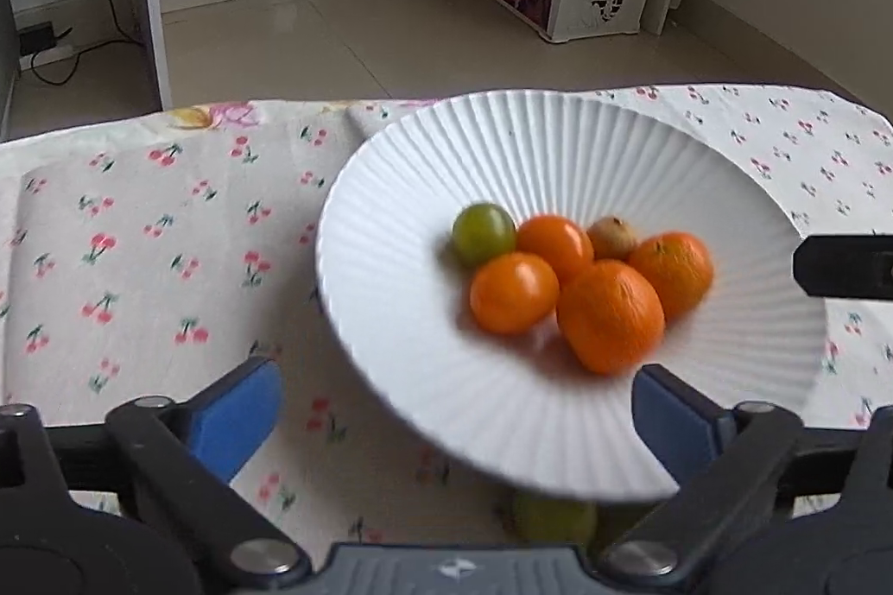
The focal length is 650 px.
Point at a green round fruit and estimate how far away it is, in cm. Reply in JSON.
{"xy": [483, 233], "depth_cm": 25.7}
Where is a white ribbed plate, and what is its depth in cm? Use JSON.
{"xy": [516, 408], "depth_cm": 21.2}
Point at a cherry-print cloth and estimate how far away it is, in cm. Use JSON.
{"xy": [70, 272], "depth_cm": 24.7}
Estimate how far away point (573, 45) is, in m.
1.177
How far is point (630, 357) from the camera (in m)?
0.230
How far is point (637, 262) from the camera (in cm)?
25.6
